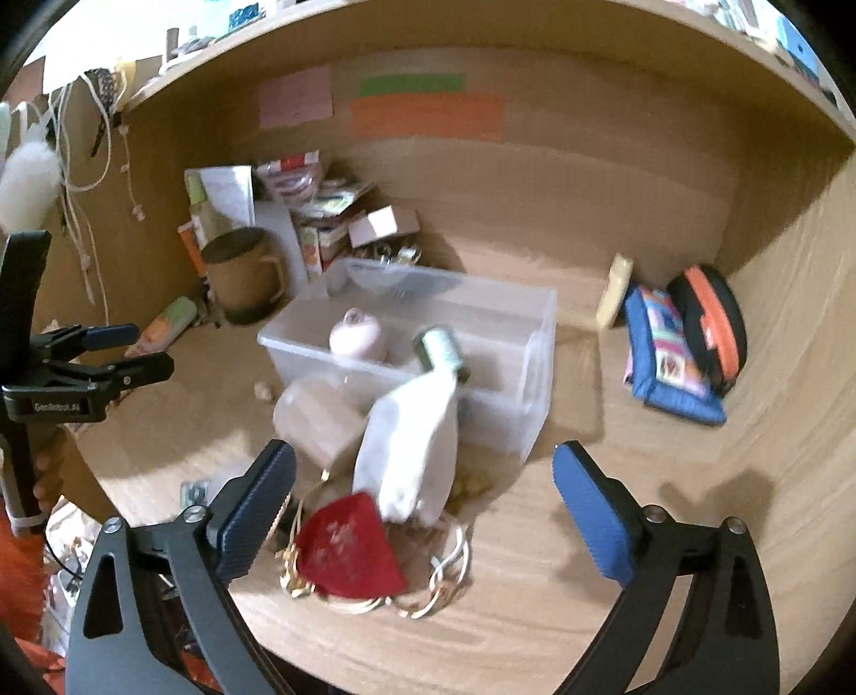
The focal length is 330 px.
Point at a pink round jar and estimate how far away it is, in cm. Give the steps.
Pixel: (357, 333)
Edge pixels: (331, 331), (386, 337)
Size in pixels = sqrt((386 - 331)^2 + (337 - 331)^2) = 55 px
Actual size: about 5.6 cm
Distance = focal length * actual size / size in pixels = 330 * 5.6 / 55 = 33.6 cm
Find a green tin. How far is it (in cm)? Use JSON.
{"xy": [440, 348], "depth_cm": 29.2}
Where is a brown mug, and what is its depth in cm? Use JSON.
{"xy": [244, 276], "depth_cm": 35.8}
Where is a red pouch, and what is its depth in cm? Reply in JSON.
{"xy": [348, 551], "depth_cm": 17.3}
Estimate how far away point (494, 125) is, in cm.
31.5
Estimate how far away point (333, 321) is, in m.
0.396
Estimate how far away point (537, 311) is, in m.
0.334
